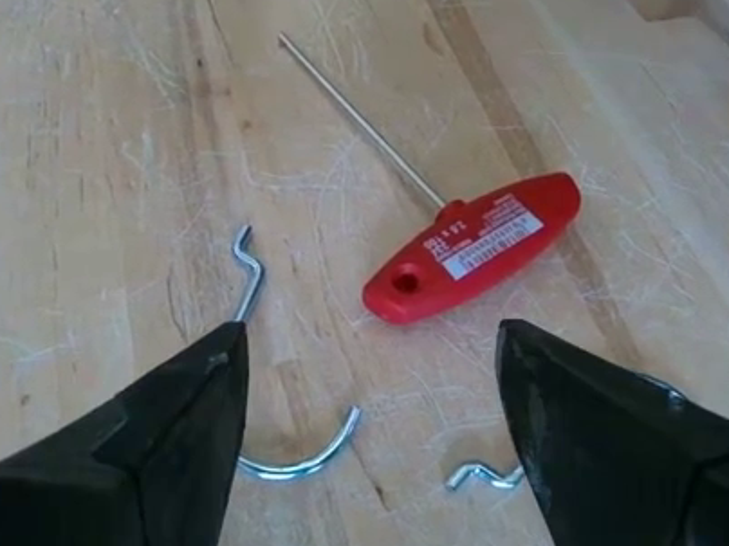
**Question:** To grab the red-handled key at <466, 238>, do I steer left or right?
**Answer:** The red-handled key at <466, 238>? right.

